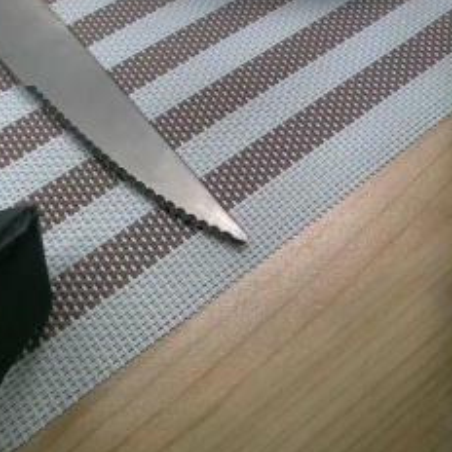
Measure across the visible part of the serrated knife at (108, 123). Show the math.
True span ≈ 1.7 cm
Opposite edges: (85, 144), (132, 103)
Span in pixels = sqrt((132 - 85)^2 + (144 - 103)^2) = 62 px
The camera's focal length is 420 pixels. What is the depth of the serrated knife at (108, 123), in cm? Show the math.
Depth = focal length * true span / span in pixels = 420 * 1.7 / 62 = 11.5 cm
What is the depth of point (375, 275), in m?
0.098
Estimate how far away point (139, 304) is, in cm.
9.5
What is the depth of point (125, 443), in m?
0.084
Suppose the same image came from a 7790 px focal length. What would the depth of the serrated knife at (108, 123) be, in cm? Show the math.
Depth = focal length * true span / span in pixels = 7790 * 1.7 / 62 = 213.6 cm
